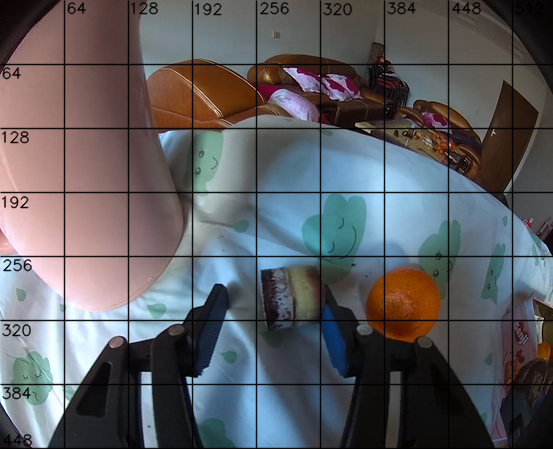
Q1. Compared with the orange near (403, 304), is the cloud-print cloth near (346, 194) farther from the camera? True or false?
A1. True.

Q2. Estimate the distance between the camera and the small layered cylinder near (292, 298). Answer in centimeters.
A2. 9.7

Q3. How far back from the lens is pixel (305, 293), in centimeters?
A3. 9.8

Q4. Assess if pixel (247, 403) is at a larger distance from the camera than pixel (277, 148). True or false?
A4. False.

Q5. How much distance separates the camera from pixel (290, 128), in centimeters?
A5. 14.7

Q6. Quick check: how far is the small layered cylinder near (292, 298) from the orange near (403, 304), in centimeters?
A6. 5.9

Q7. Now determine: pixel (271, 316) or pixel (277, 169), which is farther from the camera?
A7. pixel (277, 169)

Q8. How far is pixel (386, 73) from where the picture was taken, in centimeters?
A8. 238.9

